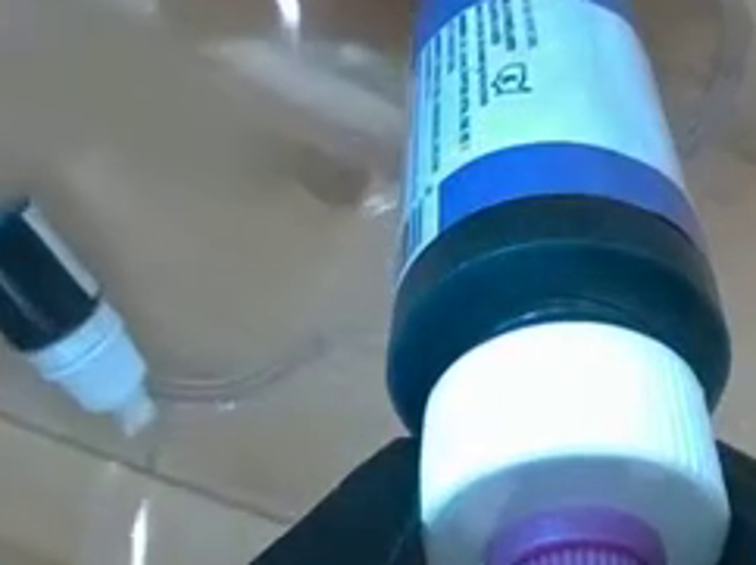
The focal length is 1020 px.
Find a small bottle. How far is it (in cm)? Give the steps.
Pixel: (7, 260)
Edge pixels: (23, 354), (97, 292)
Apparent size = sqrt((97 - 23)^2 + (354 - 292)^2) = 97 px
Real size: about 1.7 cm
Distance = focal length * real size / apparent size = 1020 * 1.7 / 97 = 17.9 cm
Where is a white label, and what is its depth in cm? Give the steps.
Pixel: (535, 63)
Edge pixels: (410, 143), (650, 72)
Apparent size = sqrt((650 - 410)^2 + (143 - 72)^2) = 250 px
Real size: about 3.0 cm
Distance = focal length * real size / apparent size = 1020 * 3.0 / 250 = 12.2 cm
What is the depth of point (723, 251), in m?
0.21
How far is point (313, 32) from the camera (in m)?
0.18
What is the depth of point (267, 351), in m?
0.21
